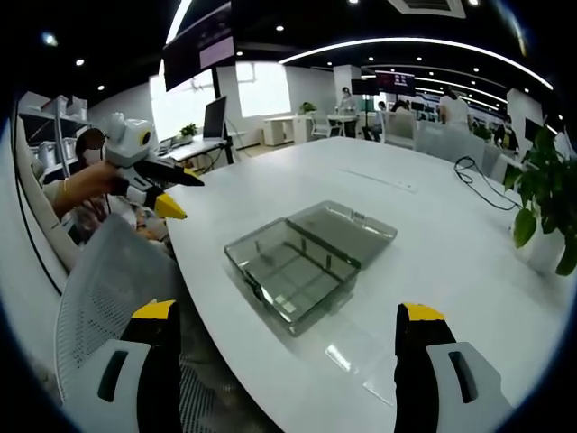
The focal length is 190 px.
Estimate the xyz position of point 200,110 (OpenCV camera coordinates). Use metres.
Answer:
(-2.184, -2.719, 3.773)

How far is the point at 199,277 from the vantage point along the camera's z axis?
28.3 cm

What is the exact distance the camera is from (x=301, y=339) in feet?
0.618

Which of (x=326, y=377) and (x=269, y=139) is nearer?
(x=326, y=377)

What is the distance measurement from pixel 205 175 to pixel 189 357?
0.751m

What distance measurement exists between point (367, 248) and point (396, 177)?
1.369 ft

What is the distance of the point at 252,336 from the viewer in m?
0.195

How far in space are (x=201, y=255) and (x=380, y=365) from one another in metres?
0.334

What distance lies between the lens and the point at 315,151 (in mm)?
899

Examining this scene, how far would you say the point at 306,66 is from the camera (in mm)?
4636

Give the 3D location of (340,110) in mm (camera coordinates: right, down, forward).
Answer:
(1163, -2508, 3715)

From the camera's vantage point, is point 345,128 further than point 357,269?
Yes

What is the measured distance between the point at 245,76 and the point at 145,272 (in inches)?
220.54

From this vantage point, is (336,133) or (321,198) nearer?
(321,198)

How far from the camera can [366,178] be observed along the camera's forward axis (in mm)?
556

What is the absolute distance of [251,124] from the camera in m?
4.662

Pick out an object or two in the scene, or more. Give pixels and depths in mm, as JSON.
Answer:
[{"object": "box", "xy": [298, 258], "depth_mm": 301}]

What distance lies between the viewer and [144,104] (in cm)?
290.3
